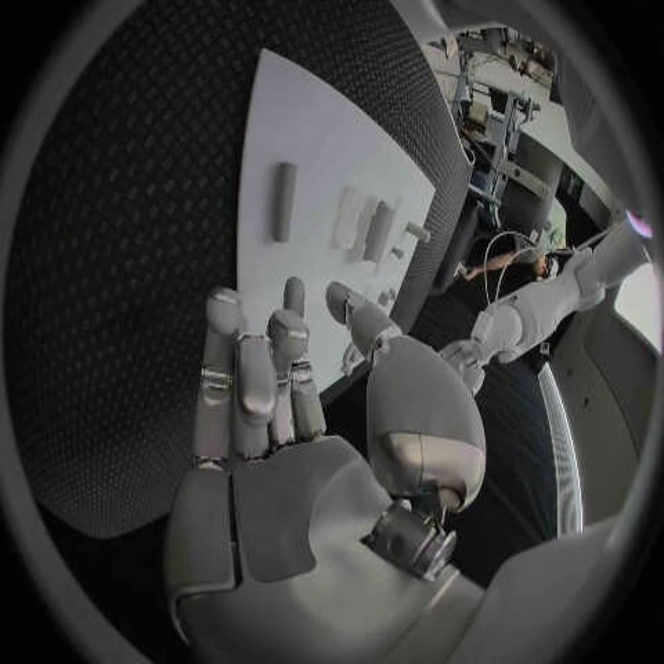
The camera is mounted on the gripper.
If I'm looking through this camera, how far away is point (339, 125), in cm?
around 12.7 cm

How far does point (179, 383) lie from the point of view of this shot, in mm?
around 147 mm

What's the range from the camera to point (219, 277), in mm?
around 135 mm

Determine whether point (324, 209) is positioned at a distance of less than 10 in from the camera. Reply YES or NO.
YES

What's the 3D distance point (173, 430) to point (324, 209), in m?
around 0.260 m

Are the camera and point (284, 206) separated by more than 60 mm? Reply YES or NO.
YES

